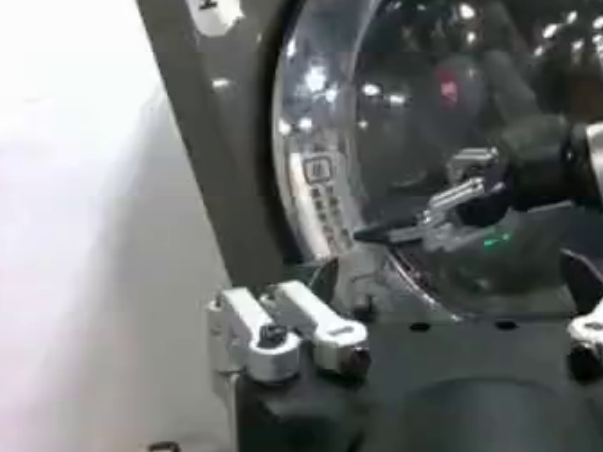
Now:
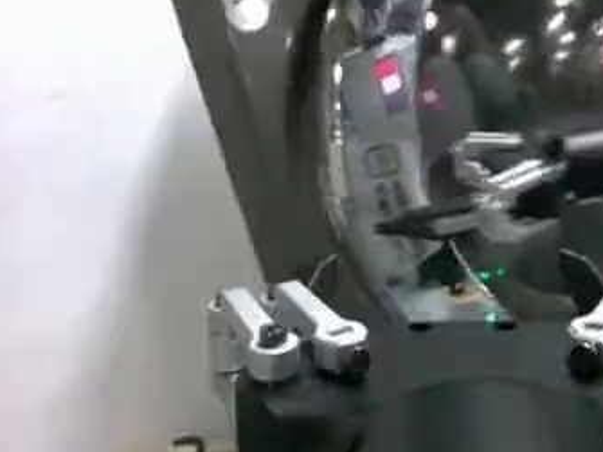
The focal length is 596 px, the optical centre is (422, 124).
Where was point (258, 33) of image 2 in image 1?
[225, 39]
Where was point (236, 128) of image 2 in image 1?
[203, 134]
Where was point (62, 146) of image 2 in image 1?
[36, 149]
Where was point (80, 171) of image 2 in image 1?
[55, 175]
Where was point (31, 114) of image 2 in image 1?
[5, 116]
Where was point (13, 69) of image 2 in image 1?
out of view
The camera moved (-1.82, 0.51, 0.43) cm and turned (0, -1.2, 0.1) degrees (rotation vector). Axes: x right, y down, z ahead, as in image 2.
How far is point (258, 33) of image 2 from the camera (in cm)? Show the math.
In image 1: (225, 39)
Lens distortion: small
With the camera's turn undone = (225, 39) rotated by (0, 1.2, -0.1) degrees = (239, 40)
Disparity in x = 239 - 258 = -19 px
Pixels from centre = 239 - 422 = -183 px
Depth = (focal length · move right - pixels from centre · move ahead) / disparity = (596 · (-1.82) - (-183) · 0.43) / (-19) = (-1084.72 - (-78.69)) / (-19) = -1006.03 / (-19) = 52.9 cm
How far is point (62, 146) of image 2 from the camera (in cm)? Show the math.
In image 1: (36, 149)
Lens distortion: small
With the camera's turn undone = (36, 149) rotated by (0, 1.2, -0.1) degrees = (54, 149)
Disparity in x = 54 - 62 = -8 px, too small to triangulate
Depth ≈ 118.8 cm
